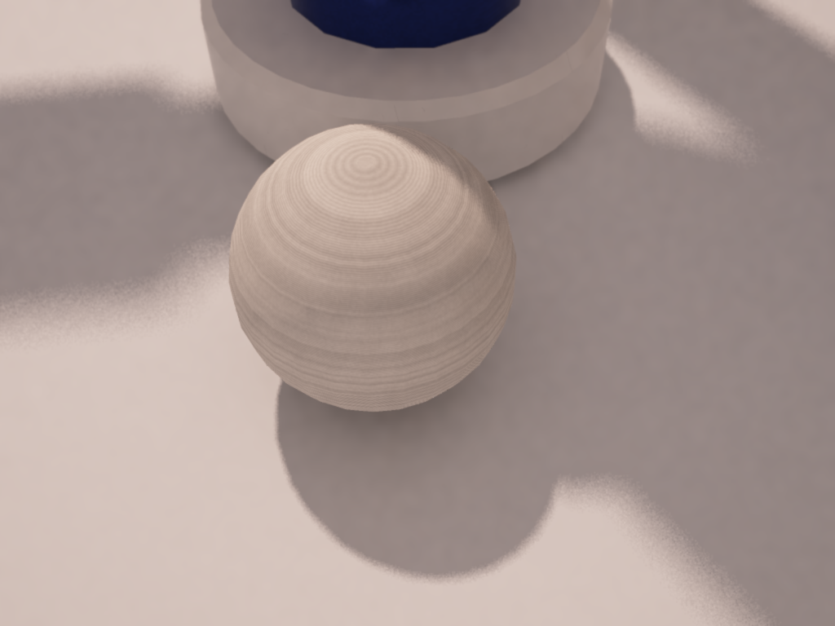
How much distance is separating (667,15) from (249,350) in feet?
0.66

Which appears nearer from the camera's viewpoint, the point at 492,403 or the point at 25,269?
the point at 492,403

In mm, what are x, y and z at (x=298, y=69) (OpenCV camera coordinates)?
(-34, -69, 266)

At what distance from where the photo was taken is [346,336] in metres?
0.19

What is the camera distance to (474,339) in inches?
8.01

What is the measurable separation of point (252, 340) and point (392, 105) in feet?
0.28

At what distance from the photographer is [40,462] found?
0.23 m

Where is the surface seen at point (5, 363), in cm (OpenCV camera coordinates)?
(-10.8, 1.3, 24.7)

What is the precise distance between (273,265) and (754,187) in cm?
16.2

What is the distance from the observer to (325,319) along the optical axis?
19.2 centimetres

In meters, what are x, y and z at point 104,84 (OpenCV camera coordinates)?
(-0.105, -0.077, 0.318)

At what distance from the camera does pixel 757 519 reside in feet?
0.71

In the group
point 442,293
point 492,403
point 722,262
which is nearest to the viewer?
point 442,293

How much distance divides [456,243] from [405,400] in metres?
0.04

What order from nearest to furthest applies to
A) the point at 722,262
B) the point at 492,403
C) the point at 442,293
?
1. the point at 442,293
2. the point at 492,403
3. the point at 722,262

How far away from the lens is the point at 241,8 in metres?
0.28

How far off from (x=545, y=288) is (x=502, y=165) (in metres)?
0.04

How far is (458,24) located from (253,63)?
0.06m

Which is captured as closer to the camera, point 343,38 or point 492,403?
point 492,403

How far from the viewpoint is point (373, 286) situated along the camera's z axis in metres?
0.19

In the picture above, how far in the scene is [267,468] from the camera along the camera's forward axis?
22.7 centimetres

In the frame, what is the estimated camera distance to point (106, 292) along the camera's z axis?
262 millimetres
